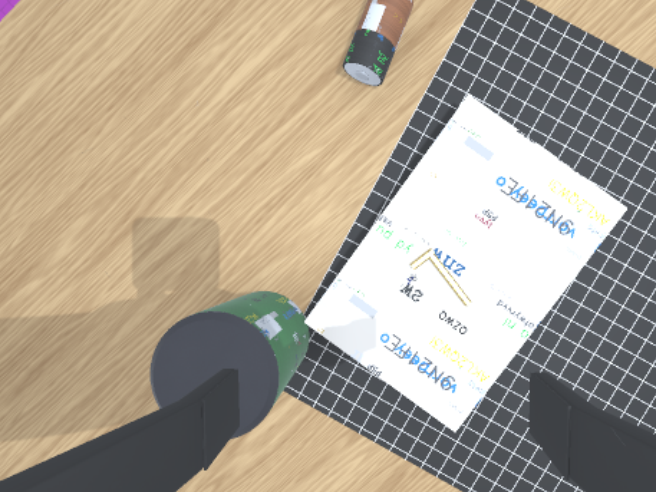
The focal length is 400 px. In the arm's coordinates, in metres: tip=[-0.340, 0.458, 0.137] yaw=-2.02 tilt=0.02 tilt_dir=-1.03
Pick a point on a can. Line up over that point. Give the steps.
Can: pixel (234, 342)
Going straight down, the gripper lands at: (377, 315)
Error right in the picture: about -0.079 m
Error up in the picture: about 0.001 m
Picture right, in the arm's axes = (cos(yaw), sin(yaw)) = (cos(-2.02), sin(-2.02)) = (-0.434, -0.901)
Picture up, in the arm's axes = (-sin(yaw), cos(yaw)) = (0.901, -0.434)
Move = error right * picture right + error up * picture up = -0.079 * (-0.434, -0.901) + 0.001 * (0.901, -0.434) = (0.035, 0.071) m
Goal = tip + move = (-0.340, 0.458) + (0.035, 0.071) = (-0.305, 0.529) m
Distance to move = sqrt(0.035^2 + 0.071^2) = 0.079 m
Already lined up (within 0.02 m)? 0.079 >= 0.02, so no
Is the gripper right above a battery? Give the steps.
Battery: pixel (378, 33)
Going straight down, the gripper lands at: (377, 315)
Error right in the picture: about 0.001 m
Error up in the picture: about 0.203 m
Picture right, in the arm's axes = (cos(yaw), sin(yaw)) = (cos(-2.02), sin(-2.02)) = (-0.434, -0.901)
Picture up, in the arm's axes = (-sin(yaw), cos(yaw)) = (0.901, -0.434)
Move = error right * picture right + error up * picture up = 0.001 * (-0.434, -0.901) + 0.203 * (0.901, -0.434) = (0.182, -0.089) m
Goal = tip + move = (-0.340, 0.458) + (0.182, -0.089) = (-0.158, 0.369) m
Distance to move = sqrt(0.182^2 + (-0.089)^2) = 0.203 m
Lined up (within 0.02 m)? 0.203 >= 0.02, so no
